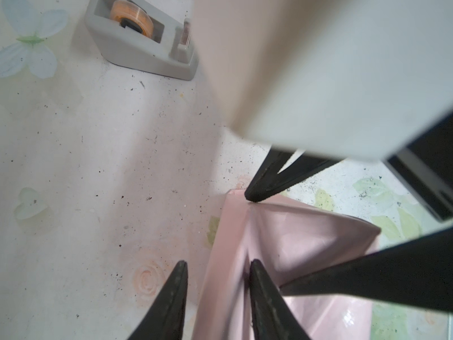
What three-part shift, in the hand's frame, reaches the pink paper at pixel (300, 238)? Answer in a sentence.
The three-part move needed to put the fingertips on the pink paper at pixel (300, 238) is 4.6 cm to the right, 0.6 cm up and 1.5 cm forward.
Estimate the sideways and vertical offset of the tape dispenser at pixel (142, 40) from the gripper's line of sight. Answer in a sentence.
The horizontal and vertical correction to target the tape dispenser at pixel (142, 40) is 8.1 cm to the left and 10.6 cm up.
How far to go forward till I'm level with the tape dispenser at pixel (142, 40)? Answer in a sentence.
The tape dispenser at pixel (142, 40) lies ahead of the gripper tips, along the gripper axis, by 18.1 cm.
